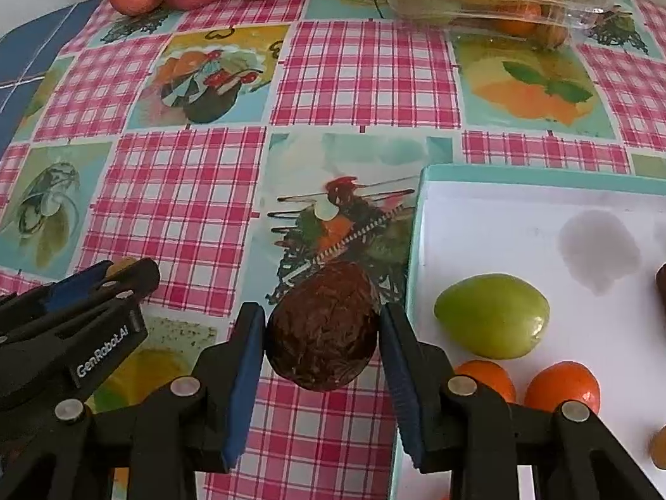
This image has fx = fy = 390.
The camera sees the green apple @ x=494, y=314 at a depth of 14.9 centimeters.
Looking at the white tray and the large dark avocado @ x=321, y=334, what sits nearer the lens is the large dark avocado.
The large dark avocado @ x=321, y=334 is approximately 4.1 centimeters in width.
